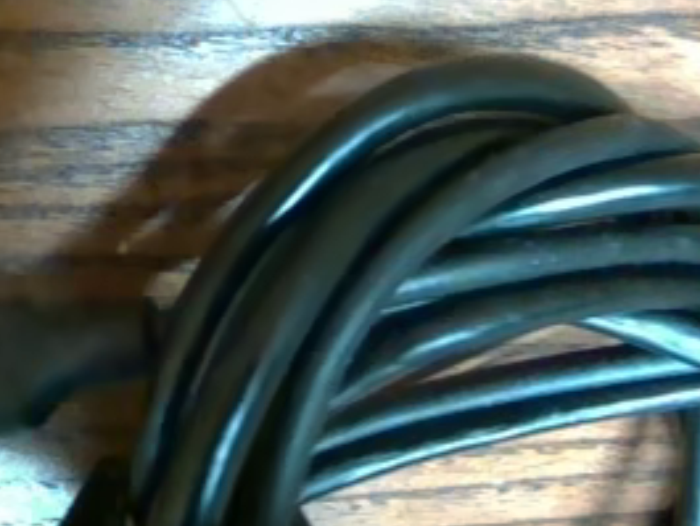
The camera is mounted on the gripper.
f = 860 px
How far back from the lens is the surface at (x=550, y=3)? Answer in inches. Approximately 3.6 inches.
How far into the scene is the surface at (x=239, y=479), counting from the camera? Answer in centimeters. Approximately 7.2 centimeters.
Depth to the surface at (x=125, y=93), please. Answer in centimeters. Approximately 7.9 centimeters.
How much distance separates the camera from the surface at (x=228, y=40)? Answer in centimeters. Approximately 8.1 centimeters.
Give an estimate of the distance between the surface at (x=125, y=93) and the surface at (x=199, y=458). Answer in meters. Approximately 0.035 meters.
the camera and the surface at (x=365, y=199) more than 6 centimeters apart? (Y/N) Y.
